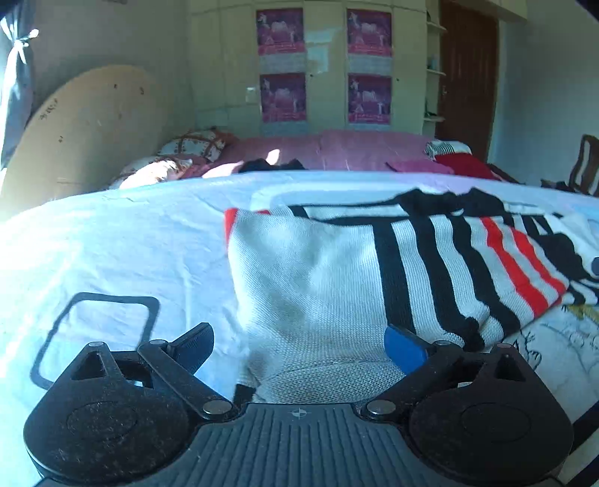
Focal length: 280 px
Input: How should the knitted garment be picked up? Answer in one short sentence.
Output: Pinch a folded edge gently and lift slowly so the knit doesn't snag or stretch.
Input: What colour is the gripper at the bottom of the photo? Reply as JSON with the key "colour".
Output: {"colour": "black"}
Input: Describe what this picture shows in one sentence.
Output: A black gripper faces a striped knitted garment lying on a pale cloth-covered surface, with a pink-covered bed and cupboards with posters in the room behind.
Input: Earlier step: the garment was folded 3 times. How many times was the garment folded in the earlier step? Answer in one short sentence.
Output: It was folded 3 times.
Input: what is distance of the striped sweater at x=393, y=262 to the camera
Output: 0.20 m.
